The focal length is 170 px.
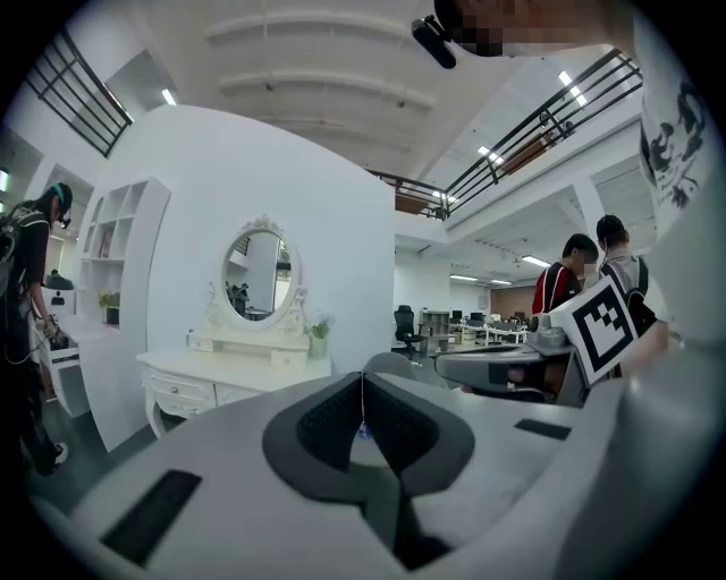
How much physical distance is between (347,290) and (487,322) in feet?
19.655

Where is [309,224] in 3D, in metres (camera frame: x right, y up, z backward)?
(-0.369, 0.432, -1.081)

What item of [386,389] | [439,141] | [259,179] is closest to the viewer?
[386,389]

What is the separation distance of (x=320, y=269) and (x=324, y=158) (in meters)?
0.946

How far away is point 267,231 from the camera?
3.222 feet

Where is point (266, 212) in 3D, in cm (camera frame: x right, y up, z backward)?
(-65.9, 51.7, -100.5)

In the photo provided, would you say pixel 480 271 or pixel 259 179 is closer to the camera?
pixel 259 179

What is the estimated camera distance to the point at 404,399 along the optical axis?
7.0cm

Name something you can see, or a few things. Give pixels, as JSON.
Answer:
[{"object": "oval mirror", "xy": [259, 272]}]

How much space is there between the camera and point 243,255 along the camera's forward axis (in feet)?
3.207

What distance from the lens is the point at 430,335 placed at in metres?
4.331

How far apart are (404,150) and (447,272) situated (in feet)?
12.248

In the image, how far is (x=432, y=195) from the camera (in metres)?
3.509

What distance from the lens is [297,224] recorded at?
1060 mm

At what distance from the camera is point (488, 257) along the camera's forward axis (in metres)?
4.127

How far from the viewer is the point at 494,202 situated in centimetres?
212.9

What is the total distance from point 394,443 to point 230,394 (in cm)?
79.7
